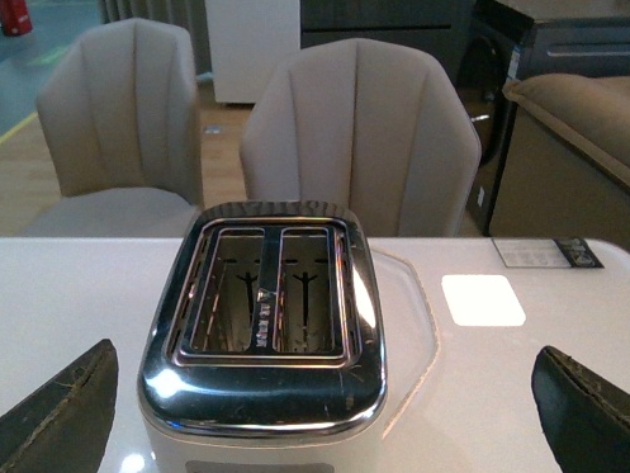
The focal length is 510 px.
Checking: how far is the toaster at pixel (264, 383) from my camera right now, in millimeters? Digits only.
282
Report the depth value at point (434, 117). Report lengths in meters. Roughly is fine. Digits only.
1.08
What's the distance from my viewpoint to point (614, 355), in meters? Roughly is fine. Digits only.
0.59
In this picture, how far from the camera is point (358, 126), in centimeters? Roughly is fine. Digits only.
115
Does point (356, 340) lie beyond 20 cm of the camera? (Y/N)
Y.
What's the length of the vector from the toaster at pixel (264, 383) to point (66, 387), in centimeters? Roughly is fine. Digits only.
21
